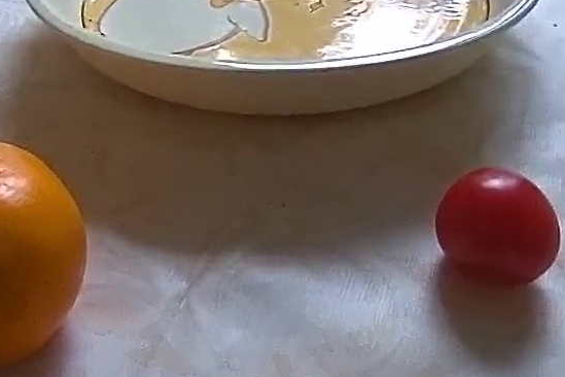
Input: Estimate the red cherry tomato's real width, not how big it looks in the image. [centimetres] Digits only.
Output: 3.3
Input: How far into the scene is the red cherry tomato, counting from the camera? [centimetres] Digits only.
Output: 18.8
